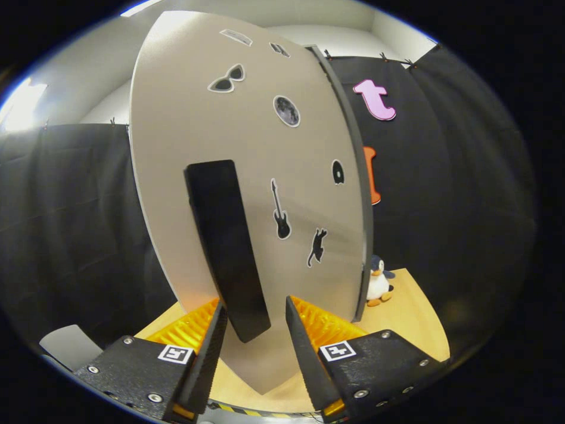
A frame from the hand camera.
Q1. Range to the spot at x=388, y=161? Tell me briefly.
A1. Approximately 78.0 centimeters.

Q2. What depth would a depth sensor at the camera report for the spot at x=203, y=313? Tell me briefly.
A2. Roughly 10.5 centimeters.

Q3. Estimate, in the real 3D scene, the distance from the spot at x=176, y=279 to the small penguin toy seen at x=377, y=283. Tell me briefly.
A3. Just about 66.7 centimeters.

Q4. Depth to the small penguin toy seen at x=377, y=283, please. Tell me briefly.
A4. Approximately 58.2 centimeters.

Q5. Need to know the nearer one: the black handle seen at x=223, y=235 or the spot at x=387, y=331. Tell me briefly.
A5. That's the spot at x=387, y=331.

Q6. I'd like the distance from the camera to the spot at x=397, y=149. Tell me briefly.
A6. About 75.6 centimeters from the camera.

